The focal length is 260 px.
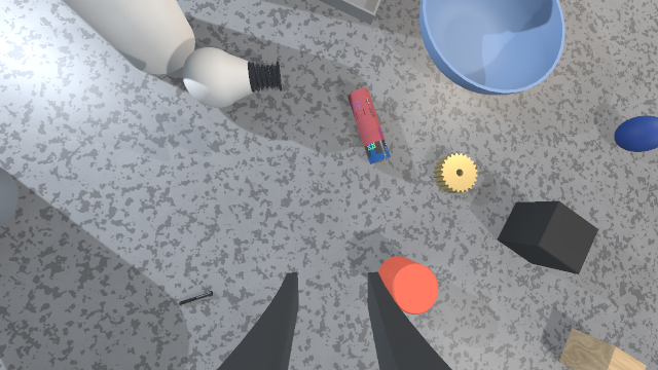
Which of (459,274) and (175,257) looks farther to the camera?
(459,274)

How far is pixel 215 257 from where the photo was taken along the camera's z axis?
0.229 m

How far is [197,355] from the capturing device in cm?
22.0

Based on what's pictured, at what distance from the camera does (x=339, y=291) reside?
0.794ft

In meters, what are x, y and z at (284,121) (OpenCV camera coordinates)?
(-0.043, -0.061, 0.249)

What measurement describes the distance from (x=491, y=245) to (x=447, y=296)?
72mm

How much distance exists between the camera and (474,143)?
0.277 m

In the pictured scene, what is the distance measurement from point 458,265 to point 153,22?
13.17 inches

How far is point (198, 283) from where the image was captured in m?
0.225

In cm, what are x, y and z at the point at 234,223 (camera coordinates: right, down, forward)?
(-8.5, 3.5, 23.4)

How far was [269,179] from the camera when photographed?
24.2cm

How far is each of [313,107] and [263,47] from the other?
76 millimetres

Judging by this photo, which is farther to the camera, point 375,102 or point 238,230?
point 375,102

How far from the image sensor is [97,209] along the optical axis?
21.9 centimetres

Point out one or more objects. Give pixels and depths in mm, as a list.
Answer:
- block (548, 235): 227 mm
- battery (368, 125): 240 mm
- bulb (226, 77): 204 mm
- cylinder (409, 284): 213 mm
- bolt (195, 298): 220 mm
- bowl (494, 42): 288 mm

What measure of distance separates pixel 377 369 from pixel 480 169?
0.225m

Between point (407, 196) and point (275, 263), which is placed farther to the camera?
point (407, 196)

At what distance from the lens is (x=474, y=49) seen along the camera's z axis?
11.16 inches
